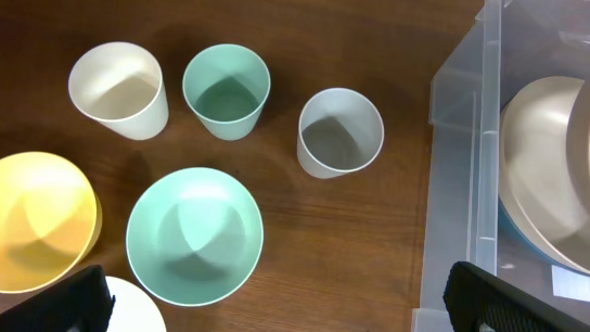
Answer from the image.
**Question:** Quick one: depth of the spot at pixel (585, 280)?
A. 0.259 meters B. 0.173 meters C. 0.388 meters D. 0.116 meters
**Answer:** C

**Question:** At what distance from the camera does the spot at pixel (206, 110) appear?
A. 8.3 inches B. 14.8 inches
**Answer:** B

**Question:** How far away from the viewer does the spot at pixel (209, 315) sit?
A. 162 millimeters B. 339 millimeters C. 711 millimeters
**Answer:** B

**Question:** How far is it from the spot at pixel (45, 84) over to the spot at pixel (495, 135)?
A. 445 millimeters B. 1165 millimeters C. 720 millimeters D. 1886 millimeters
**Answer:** A

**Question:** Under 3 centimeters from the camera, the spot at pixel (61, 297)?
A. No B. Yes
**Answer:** A

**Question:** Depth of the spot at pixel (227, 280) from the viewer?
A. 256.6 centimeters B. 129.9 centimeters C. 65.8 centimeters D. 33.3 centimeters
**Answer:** D

